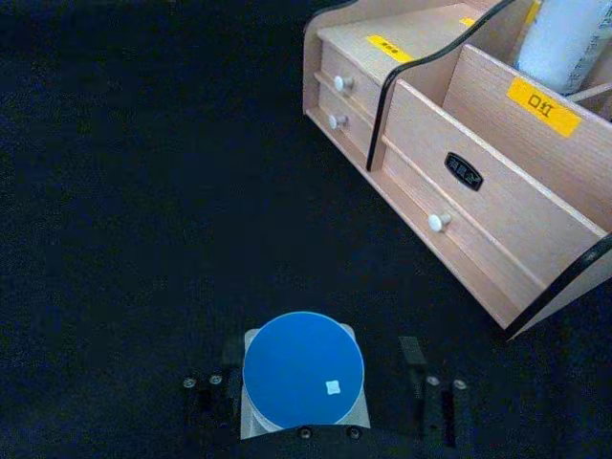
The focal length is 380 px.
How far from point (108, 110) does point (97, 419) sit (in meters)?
0.29

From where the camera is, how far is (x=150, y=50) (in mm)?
461

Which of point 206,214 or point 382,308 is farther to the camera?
point 206,214

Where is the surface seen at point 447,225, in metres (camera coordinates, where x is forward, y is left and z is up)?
(0.269, -0.103, 0.003)

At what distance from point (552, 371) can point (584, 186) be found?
113 millimetres

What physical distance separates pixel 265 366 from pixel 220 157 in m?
0.22

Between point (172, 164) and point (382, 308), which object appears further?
point (172, 164)

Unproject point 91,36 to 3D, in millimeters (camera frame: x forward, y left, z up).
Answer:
(474, 270, 246)

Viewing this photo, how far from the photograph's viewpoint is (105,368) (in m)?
0.21

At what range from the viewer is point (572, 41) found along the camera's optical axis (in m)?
0.22

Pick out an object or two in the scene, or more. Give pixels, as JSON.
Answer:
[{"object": "squat clear jar", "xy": [303, 370]}]

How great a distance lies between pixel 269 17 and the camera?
21.36 inches

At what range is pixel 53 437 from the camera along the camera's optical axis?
192mm

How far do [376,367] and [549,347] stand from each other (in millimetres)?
111

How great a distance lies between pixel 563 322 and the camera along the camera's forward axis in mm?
243

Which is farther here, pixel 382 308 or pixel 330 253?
pixel 330 253

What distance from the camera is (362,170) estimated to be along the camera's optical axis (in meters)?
0.32

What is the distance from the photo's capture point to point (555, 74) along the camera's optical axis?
9.21 inches
